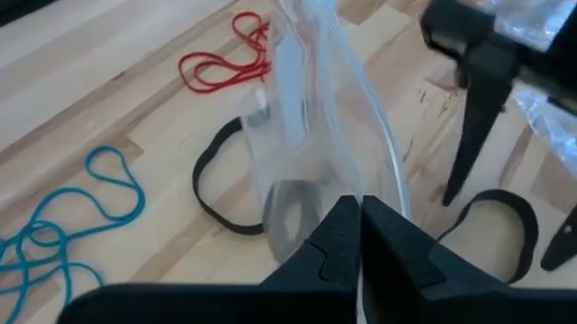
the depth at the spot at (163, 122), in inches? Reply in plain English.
The spot at (163, 122) is at a depth of 12.7 inches.
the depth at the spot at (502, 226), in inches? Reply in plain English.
The spot at (502, 226) is at a depth of 10.6 inches.
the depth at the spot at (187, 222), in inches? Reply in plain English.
The spot at (187, 222) is at a depth of 10.8 inches.
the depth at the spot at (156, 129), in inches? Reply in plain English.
The spot at (156, 129) is at a depth of 12.5 inches.
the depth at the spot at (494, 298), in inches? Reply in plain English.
The spot at (494, 298) is at a depth of 1.3 inches.
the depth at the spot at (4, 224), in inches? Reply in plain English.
The spot at (4, 224) is at a depth of 10.7 inches.
